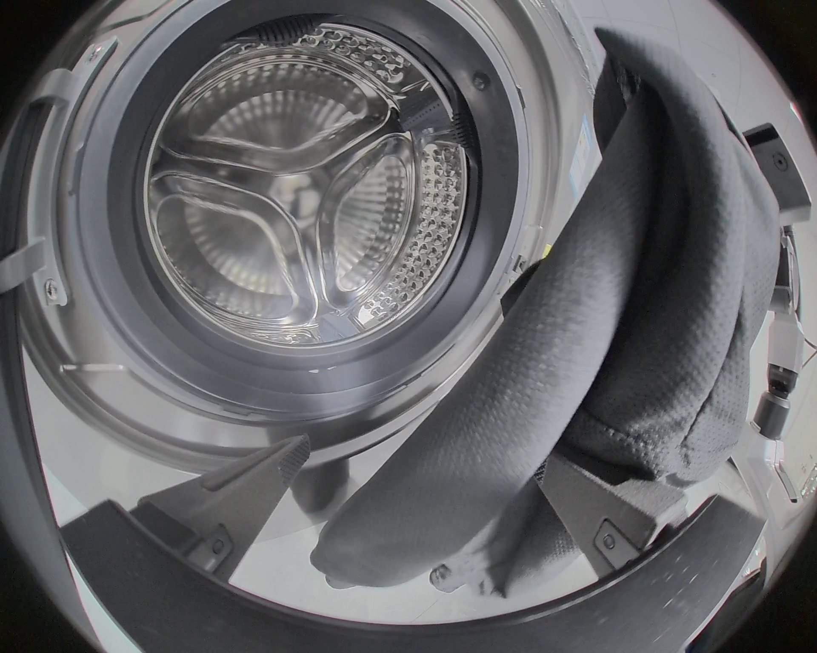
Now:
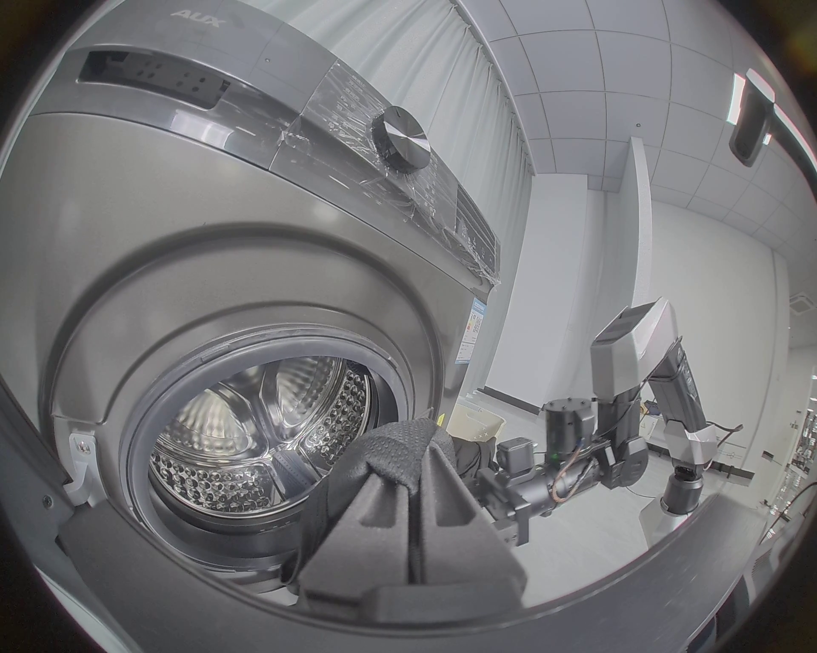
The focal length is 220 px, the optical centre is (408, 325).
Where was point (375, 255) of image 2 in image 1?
out of view
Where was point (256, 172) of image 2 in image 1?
out of view
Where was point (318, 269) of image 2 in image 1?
out of view
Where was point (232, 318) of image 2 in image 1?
out of view
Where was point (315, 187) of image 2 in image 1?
out of view
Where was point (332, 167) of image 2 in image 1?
out of view
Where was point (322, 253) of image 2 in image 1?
out of view
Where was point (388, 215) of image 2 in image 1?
out of view
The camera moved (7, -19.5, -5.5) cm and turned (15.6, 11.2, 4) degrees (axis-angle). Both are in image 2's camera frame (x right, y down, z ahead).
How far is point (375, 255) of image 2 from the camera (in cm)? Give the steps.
Same point in image 1: out of view, so can't triangulate
Depth ≈ 18.0 cm
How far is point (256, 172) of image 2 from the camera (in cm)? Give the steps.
Same point in image 1: out of view, so can't triangulate
Depth ≈ 9.5 cm
